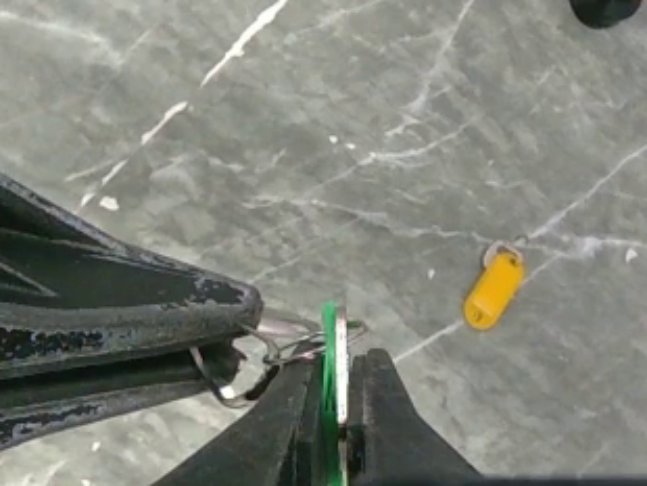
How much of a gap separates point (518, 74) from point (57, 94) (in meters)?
0.26

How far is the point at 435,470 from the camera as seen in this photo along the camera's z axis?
85 millimetres

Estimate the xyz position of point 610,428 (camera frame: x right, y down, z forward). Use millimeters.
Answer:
(180, 117, 501)

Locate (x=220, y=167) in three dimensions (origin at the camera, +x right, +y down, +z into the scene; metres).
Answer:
(-0.052, -0.038, 0.427)

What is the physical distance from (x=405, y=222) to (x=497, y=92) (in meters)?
0.10

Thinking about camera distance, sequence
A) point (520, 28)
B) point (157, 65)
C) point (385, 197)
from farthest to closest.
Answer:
point (520, 28)
point (385, 197)
point (157, 65)

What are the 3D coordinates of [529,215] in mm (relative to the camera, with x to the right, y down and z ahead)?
(123, -16, 485)

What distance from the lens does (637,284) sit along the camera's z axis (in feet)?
1.67

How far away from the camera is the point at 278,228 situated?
1.430 feet

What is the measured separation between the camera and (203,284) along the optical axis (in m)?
0.15

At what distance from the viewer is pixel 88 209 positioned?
0.41 meters

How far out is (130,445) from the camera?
16.13 inches

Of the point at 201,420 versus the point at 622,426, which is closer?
the point at 201,420

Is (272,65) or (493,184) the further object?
(493,184)

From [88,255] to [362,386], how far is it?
0.195 feet

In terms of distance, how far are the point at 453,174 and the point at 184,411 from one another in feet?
0.65

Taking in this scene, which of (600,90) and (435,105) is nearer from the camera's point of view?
(435,105)

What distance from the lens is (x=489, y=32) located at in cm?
47.8

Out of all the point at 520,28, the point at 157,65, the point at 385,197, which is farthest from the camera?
the point at 520,28

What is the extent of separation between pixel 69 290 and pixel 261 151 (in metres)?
0.30

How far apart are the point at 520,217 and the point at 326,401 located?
0.39 metres

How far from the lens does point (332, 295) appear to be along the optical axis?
0.45 metres

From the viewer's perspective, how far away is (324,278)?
444 mm
